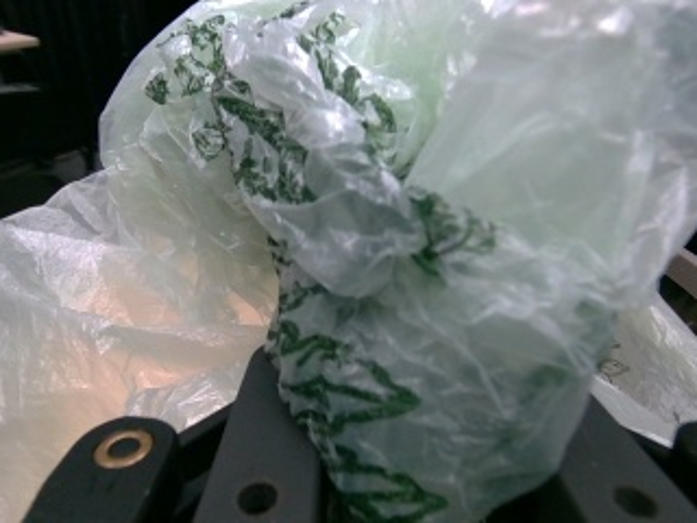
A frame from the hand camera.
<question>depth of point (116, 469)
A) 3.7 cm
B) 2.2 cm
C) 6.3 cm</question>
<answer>C</answer>
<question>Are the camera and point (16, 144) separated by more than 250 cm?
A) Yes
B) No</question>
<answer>B</answer>
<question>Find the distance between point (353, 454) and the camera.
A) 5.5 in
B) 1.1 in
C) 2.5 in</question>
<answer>C</answer>
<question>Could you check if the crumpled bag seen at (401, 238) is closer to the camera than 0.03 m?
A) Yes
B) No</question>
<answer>B</answer>
